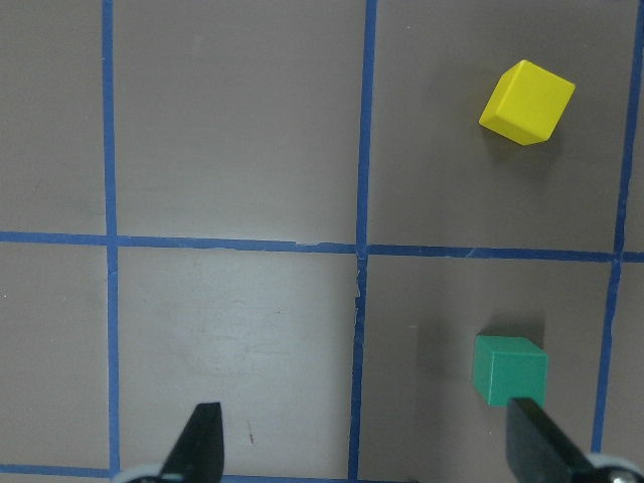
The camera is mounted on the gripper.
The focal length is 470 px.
How much jaw opening does the green block at pixel (510, 369) require?
It measures about 6.4 cm.

How far away does the yellow block at pixel (525, 102) sit from the point where this was shot?
That's 38.0 cm.

